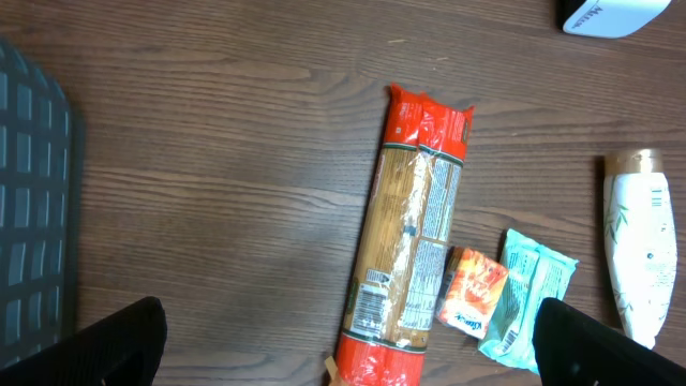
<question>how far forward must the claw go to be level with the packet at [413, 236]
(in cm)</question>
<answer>19.9 cm.</answer>
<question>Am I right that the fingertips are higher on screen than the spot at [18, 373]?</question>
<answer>Yes.</answer>
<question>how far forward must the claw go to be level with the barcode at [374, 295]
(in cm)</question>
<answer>17.3 cm.</answer>
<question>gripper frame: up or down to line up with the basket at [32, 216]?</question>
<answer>Down.</answer>
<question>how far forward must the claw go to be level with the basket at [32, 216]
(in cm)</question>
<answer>14.4 cm.</answer>
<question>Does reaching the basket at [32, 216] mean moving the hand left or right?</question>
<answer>Left.</answer>
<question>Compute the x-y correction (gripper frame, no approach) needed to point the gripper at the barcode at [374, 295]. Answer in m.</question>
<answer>0.027 m right and 0.150 m down.</answer>
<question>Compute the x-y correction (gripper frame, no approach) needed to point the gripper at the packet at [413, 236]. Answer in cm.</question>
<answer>6.3 cm right and 10.3 cm down.</answer>
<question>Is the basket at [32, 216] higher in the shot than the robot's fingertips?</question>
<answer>Yes.</answer>
